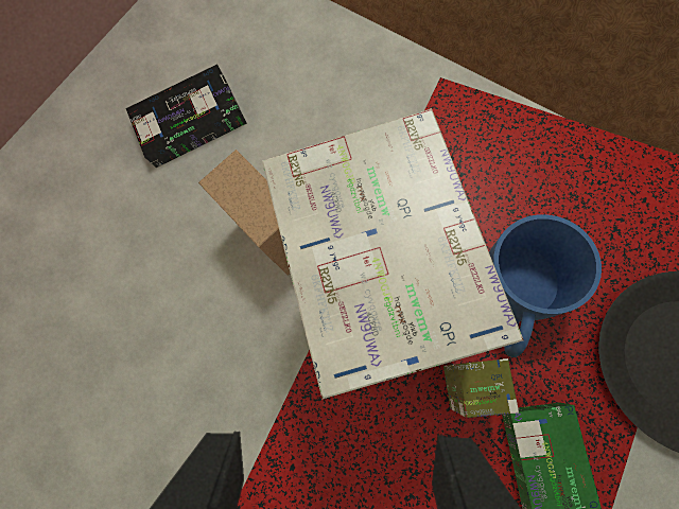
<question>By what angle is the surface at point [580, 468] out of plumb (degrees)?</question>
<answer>90</answer>
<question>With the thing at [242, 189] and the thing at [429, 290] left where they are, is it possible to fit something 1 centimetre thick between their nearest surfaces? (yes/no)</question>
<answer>Yes</answer>
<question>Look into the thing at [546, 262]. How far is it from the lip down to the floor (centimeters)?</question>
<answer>8</answer>
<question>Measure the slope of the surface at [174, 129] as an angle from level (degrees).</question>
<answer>0</answer>
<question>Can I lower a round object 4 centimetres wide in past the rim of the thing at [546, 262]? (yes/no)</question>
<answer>Yes</answer>
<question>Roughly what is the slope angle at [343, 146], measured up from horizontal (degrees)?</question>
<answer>0</answer>
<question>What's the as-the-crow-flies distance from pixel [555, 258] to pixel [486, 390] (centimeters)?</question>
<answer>17</answer>
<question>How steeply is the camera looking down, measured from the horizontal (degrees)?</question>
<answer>73</answer>
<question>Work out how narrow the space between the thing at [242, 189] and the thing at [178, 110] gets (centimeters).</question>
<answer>10</answer>
